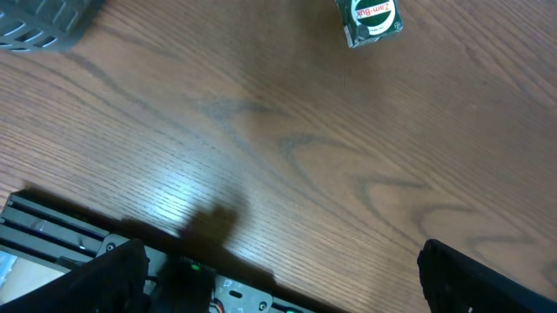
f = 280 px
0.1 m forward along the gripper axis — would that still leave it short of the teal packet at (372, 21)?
Yes.
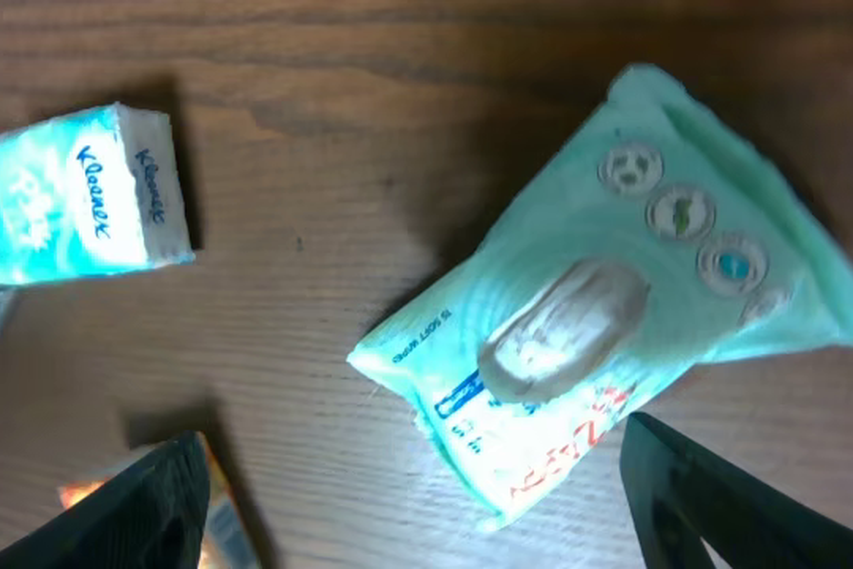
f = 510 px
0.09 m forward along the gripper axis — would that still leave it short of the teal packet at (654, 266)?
No.
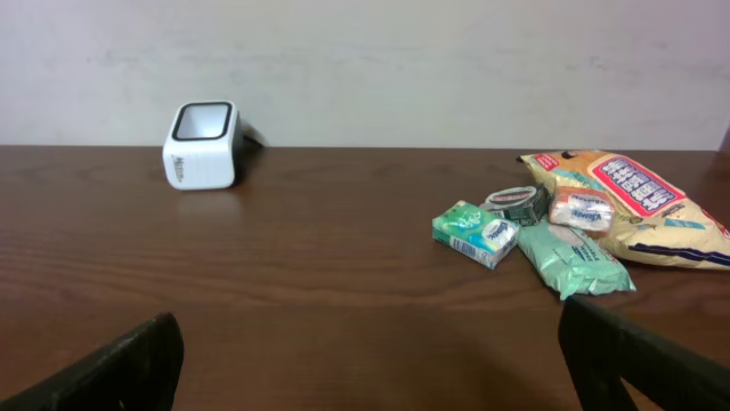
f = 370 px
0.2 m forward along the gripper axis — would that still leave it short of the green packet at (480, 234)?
Yes.
